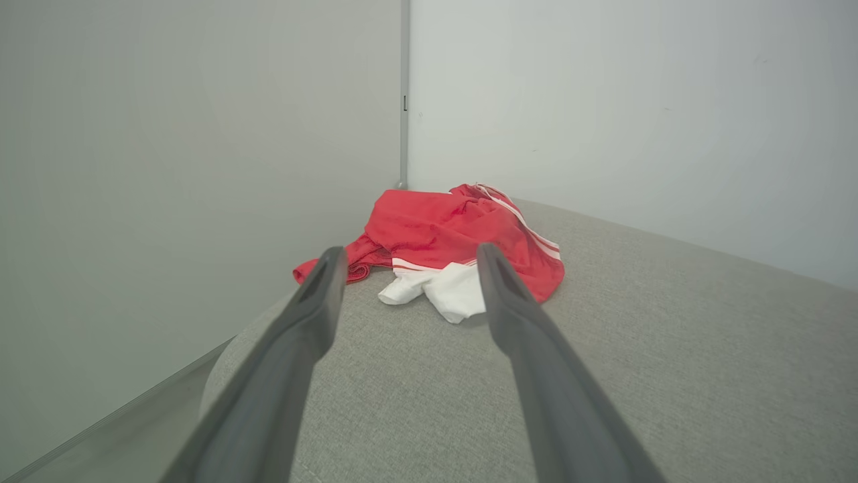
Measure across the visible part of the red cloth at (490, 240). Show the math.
Real span ≈ 21.5 cm
Endpoints: (364, 228), (559, 248)
Span in pixels = sqrt((559 - 364)^2 + (248 - 228)^2) = 196 px
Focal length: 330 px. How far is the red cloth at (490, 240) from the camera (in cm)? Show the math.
Distance = focal length * real span / span in pixels = 330 * 21.5 / 196 = 36.2 cm
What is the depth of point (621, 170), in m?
0.628
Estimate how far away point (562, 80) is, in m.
0.626
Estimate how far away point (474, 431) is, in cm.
21.9
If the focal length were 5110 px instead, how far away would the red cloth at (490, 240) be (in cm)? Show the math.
Distance = focal length * real span / span in pixels = 5110 * 21.5 / 196 = 560.5 cm
